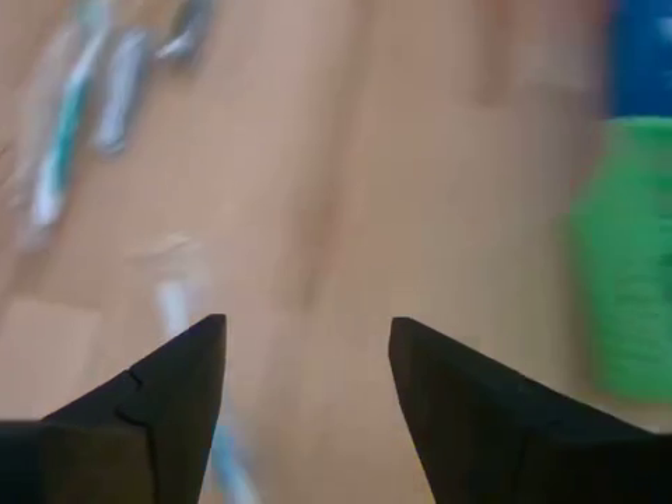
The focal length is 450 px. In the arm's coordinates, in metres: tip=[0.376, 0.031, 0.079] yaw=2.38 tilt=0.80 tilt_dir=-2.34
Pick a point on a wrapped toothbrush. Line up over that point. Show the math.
Wrapped toothbrush: at (174, 303)
Spot straight below the gripper: (297, 389)
Offset right in the picture ≈ -0.055 m
Offset up in the picture ≈ 0.037 m
Picture right, in the arm's axes = (cos(yaw), sin(yaw)) = (cos(2.38), sin(2.38)) = (-0.724, 0.690)
Picture up, in the arm's axes = (-sin(yaw), cos(yaw)) = (-0.690, -0.724)
Move = offset right × picture right + offset up × picture up = -0.055 × (-0.724, 0.690) + 0.037 × (-0.690, -0.724) = (0.014, -0.065) m
New position = tip + move = (0.376, 0.031) + (0.014, -0.065) = (0.390, -0.034) m
Length of the move = √(0.014² + (-0.065)²) = 0.066 m
Already lined up (within 0.02 m)? 0.066 ≥ 0.02, so no
